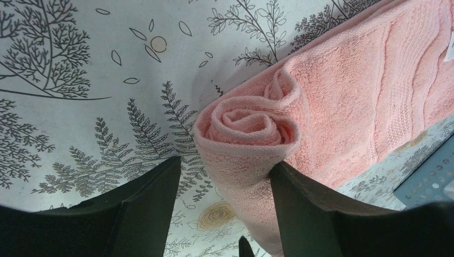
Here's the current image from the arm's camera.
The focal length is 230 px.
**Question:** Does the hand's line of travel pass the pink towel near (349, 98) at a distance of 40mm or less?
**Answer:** No.

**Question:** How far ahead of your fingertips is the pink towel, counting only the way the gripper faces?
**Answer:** 47mm.

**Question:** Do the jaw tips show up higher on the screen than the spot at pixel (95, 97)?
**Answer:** No.

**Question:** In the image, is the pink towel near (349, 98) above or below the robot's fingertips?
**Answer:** Above.

